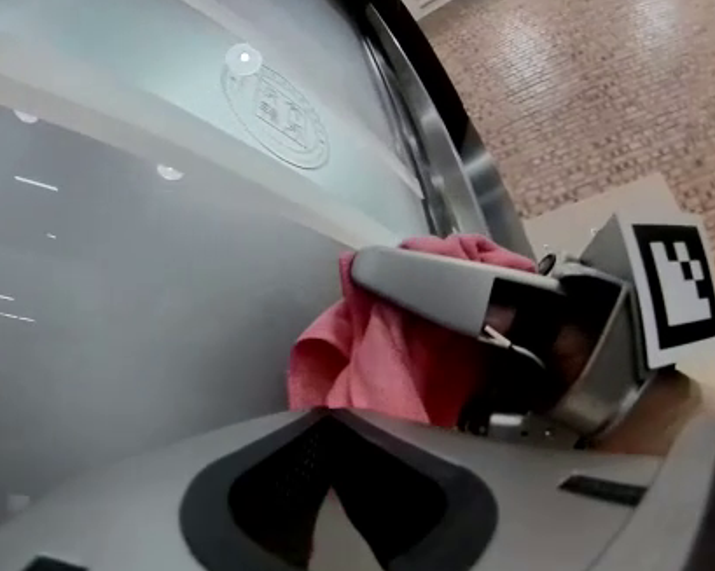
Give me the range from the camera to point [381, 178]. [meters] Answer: Roughly 0.380 m.
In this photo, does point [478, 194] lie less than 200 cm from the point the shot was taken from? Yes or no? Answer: Yes
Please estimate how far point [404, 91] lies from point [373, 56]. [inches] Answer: About 7.7 in apart.
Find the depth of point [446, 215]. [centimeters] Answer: Point [446, 215] sits about 46.2 cm away.
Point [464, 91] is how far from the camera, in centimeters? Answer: It's 195.8 cm away.
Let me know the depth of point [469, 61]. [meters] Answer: It's 1.917 m away.
